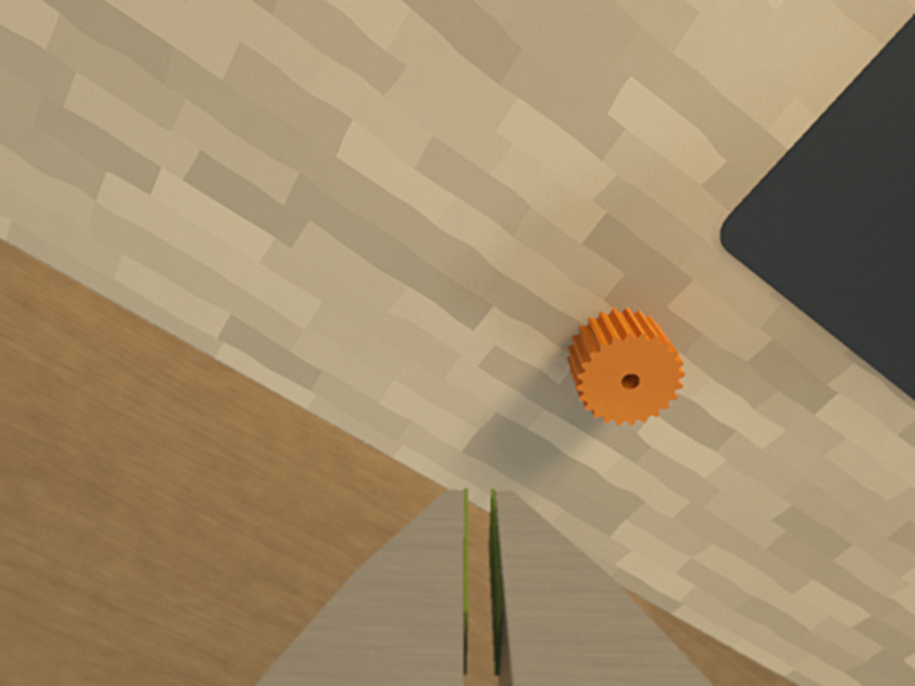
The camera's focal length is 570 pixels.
- Check which is nearer my gripper tips — the point at 338,370 or the gear at 618,356.
- the gear at 618,356
- In the eye-in-hand camera, how far vertically is the point at 908,243 from the gripper's approach line? Give it in m.
- up: 0.030 m
- Up-down offset from the TCP line to the point at 216,123, per the wrist camera? Give it in m.
- up: 0.068 m
